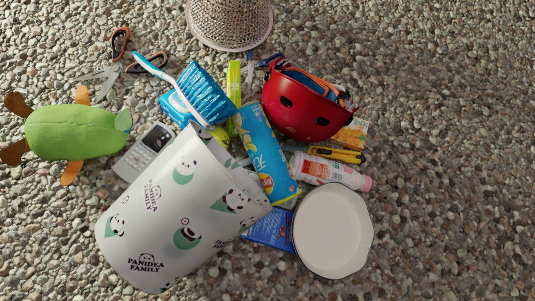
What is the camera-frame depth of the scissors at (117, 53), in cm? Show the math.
Edge pixels: (124, 26), (78, 81)
Actual size across the view ≈ 16.7 cm
Apparent size = √((124 - 78)² + (81 - 26)²) = 72 px
Focal length ≈ 380 px
Depth = focal length × actual size / apparent size = 380 × 16.7 / 72 = 88.1 cm
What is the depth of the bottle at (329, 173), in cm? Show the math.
Edge pixels: (288, 162), (371, 186)
Actual size across the view ≈ 20.0 cm
Apparent size = √((371 - 288)² + (186 - 162)²) = 86 px
Depth = focal length × actual size / apparent size = 380 × 20.0 / 86 = 88.4 cm
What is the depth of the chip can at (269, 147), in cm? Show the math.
Edge pixels: (242, 105), (287, 200)
Actual size across the view ≈ 21.6 cm
Apparent size = √((287 - 242)² + (200 - 105)²) = 105 px
Depth = focal length × actual size / apparent size = 380 × 21.6 / 105 = 78.2 cm
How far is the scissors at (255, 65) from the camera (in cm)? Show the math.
Edge pixels: (226, 94), (283, 54)
Actual size across the view ≈ 17.4 cm
Apparent size = √((283 - 226)² + (94 - 54)²) = 70 px
Depth = focal length × actual size / apparent size = 380 × 17.4 / 70 = 94.5 cm
